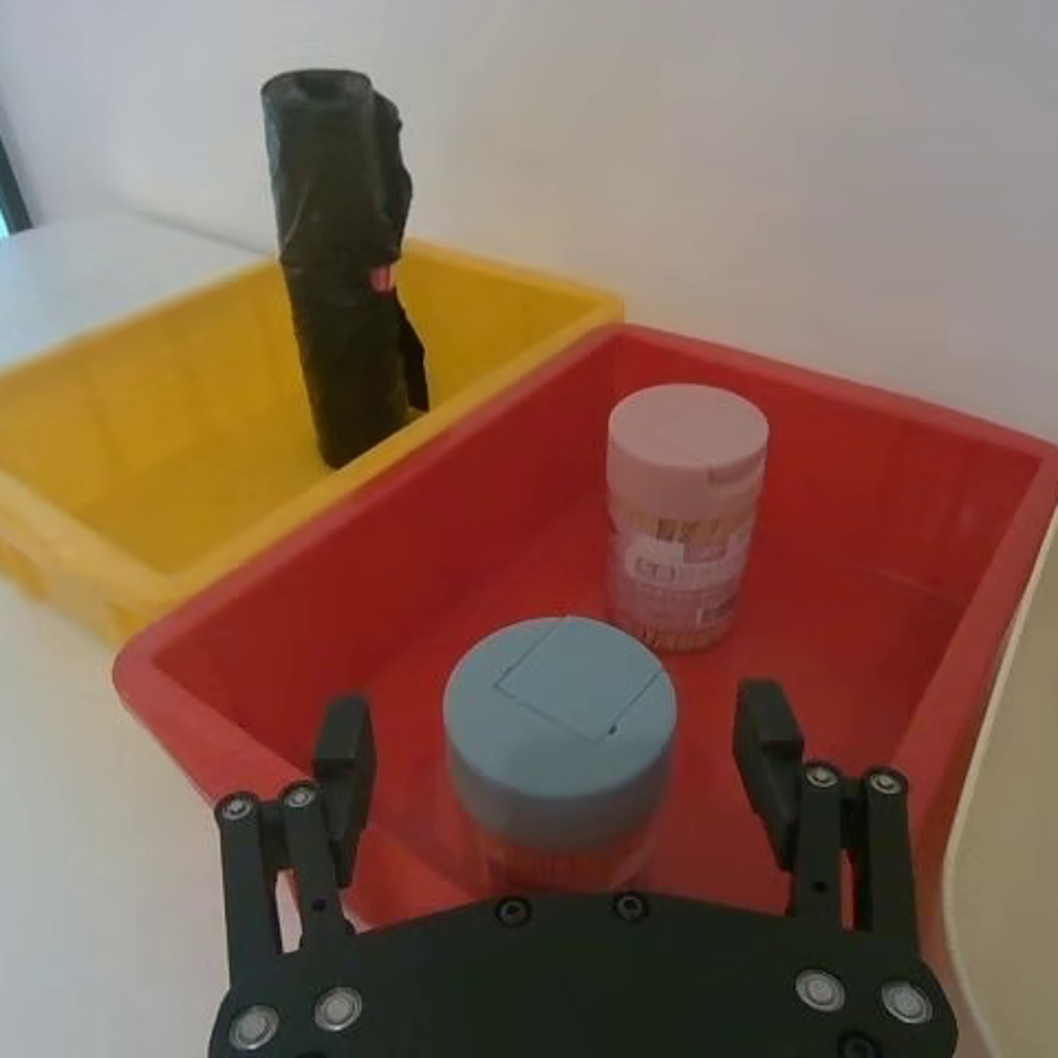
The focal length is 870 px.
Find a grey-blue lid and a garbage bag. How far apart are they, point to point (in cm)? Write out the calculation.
Grey-blue lid: pixel (556, 706), depth: about 17.9 cm
Garbage bag: pixel (340, 186), depth: about 31.1 cm
Offset across the image: about 17.5 cm
Depth offset = 31.1 - 17.9 = 13.2 cm
Total distance = sqrt(offset across the image^2 + depth offset^2) = sqrt(17.5^2 + 13.2^2) = 21.9 cm
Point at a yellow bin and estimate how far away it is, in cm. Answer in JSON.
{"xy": [126, 463], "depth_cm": 39.5}
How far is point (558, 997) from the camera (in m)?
0.101
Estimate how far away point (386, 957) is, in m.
0.108
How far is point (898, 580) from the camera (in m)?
0.325
